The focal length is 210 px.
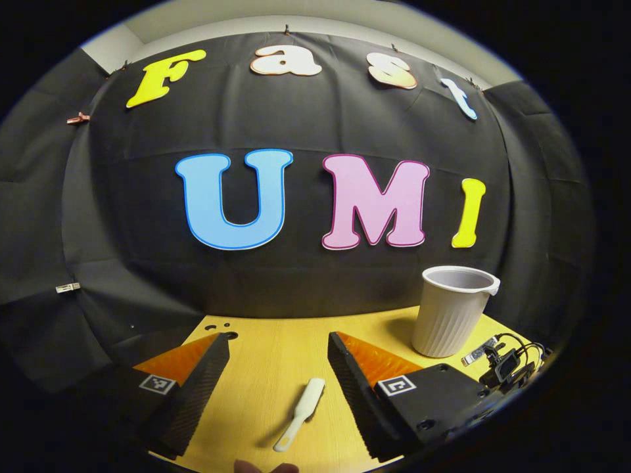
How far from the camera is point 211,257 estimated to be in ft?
1.749

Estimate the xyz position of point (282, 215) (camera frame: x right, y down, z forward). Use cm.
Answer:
(-8.4, -6.3, 53.3)

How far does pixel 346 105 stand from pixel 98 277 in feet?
3.208

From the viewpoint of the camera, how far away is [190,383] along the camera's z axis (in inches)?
2.50

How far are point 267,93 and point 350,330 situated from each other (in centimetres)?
84.8

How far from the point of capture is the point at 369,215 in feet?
1.928

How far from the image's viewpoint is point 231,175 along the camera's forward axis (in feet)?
1.590

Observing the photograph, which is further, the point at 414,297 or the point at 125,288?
the point at 414,297

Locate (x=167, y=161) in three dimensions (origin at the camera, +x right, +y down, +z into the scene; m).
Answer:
(-0.386, -0.240, 0.432)

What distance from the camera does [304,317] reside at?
2.186ft

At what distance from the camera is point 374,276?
646mm

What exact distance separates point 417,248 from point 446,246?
141 mm

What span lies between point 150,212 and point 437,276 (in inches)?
33.39

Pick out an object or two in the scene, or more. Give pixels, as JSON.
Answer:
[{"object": "broom", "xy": [302, 412]}]

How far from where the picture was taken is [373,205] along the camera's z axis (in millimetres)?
583

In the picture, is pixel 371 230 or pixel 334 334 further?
pixel 371 230

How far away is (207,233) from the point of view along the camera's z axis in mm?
501

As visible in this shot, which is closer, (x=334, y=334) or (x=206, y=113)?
(x=334, y=334)
